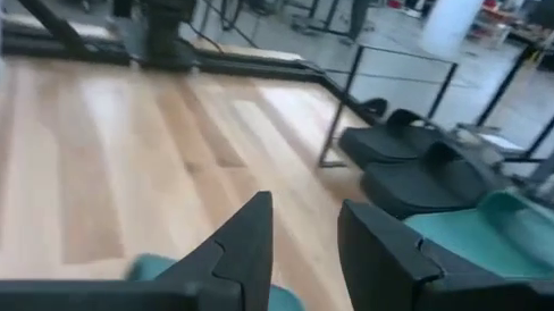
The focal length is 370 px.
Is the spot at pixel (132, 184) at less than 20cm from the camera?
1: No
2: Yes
1
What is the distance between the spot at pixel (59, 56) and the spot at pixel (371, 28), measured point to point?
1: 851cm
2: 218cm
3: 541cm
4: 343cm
3
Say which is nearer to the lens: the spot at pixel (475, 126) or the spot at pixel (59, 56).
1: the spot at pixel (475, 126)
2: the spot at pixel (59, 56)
2
